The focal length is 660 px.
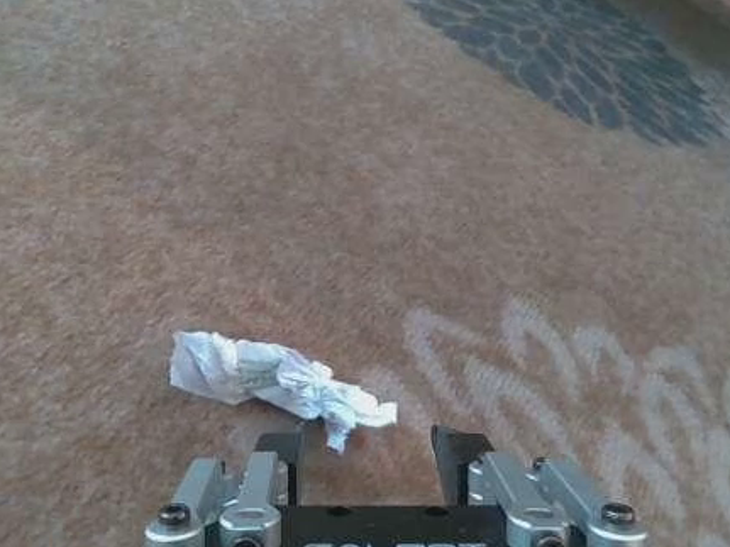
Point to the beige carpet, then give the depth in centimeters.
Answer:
(61, 190), 26.3 centimeters

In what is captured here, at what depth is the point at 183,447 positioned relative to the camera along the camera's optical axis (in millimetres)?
209

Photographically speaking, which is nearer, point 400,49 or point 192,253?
point 192,253

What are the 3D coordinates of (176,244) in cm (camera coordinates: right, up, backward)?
(-7.7, 1.2, -26.8)

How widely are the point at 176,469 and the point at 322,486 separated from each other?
49 mm

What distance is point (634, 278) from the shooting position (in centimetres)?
39.2

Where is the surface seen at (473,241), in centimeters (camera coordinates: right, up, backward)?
(5.7, 1.7, -35.3)

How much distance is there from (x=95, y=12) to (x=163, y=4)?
0.047 metres

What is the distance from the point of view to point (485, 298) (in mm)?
324

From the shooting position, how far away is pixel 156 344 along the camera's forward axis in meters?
0.232

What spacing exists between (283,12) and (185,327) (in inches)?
11.00

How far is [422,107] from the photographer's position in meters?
0.432

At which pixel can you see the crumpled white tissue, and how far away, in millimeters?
(275, 376), 227 millimeters

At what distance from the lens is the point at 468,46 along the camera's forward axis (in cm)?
52.9

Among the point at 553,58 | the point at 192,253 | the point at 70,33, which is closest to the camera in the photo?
the point at 192,253

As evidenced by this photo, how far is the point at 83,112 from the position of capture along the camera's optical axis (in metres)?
0.300

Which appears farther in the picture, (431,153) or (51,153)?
(431,153)

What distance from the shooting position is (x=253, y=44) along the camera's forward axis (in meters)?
0.400

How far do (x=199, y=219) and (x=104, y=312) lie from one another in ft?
0.218
